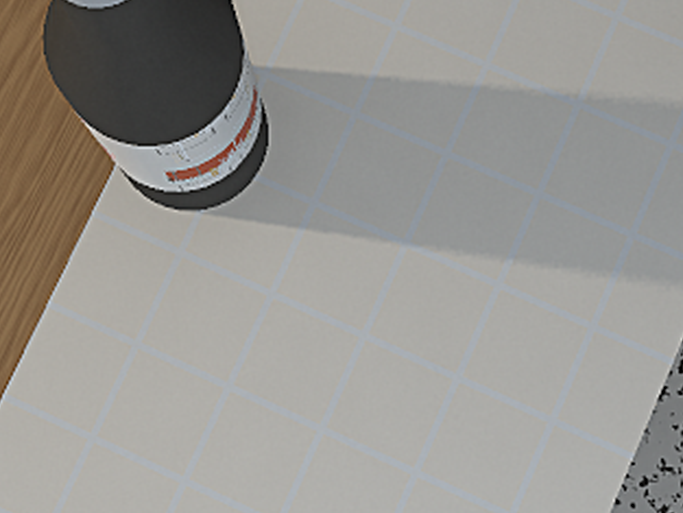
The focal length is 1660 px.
Need to know the nearer one: pixel <334, 234> or the bottle located at <147, 46>.
=> bottle located at <147, 46>
How far from the camera would you say pixel <228, 199> is, in millimetres? Leave out the unit.
=> 636
In this picture, how far from the camera is pixel <31, 103>, in millimetres? Leave out the unit.
=> 647
what depth is pixel <206, 99> at
I need it in millimetres. Leave out the unit.
=> 501
Give an estimate of the distance between the bottle located at <147, 46> and pixel <180, 142>. I need it in millimetres. Leave out the unit.
=> 64
Taking pixel <180, 142> as the reference, how far behind it is pixel <265, 134> in depth, in millimetres? Leave out the unit.
=> 99
How far does the camera sit from pixel <675, 415>, in millimetres? Leave out the unit.
=> 1432
